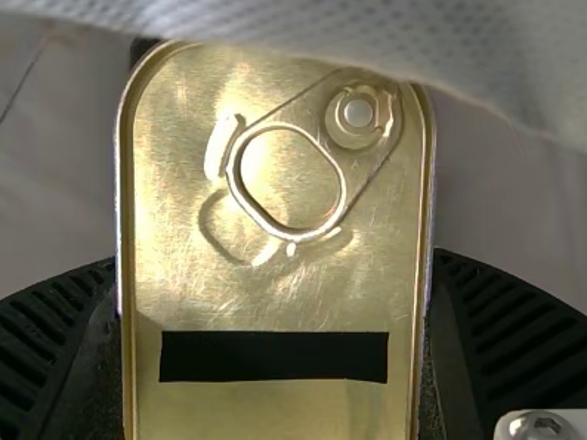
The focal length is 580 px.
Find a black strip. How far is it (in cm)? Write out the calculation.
Position in the image: (195, 356)
Endpoints: (161, 356), (386, 357)
Size in pixels = √((386 − 161)² + (357 − 356)²) = 225 px
Physical size ≈ 3.9 cm
Depth = focal length × physical size ÷ size in pixels = 580 × 3.9 ÷ 225 = 10.1 cm
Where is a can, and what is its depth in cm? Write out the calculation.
Position in the image: (275, 174)
Endpoints: (121, 300), (425, 310)
Size in pixels = √((425 − 121)² + (310 − 300)²) = 304 px
Physical size ≈ 5.2 cm
Depth = focal length × physical size ÷ size in pixels = 580 × 5.2 ÷ 304 = 9.9 cm
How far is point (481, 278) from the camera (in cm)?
10.5
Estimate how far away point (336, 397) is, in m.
0.102
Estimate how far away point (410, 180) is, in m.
0.099
